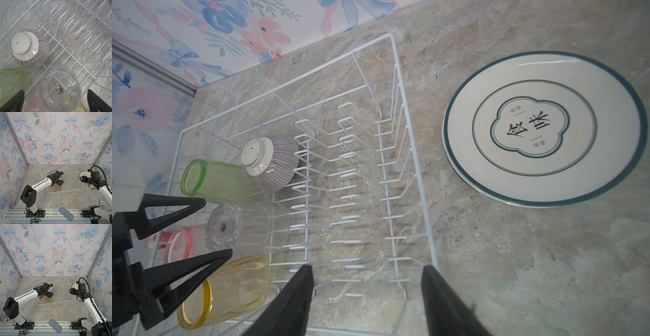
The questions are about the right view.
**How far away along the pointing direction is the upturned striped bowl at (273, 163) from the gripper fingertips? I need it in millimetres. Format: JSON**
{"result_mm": 238}

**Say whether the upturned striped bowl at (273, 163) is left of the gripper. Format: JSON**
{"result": true}

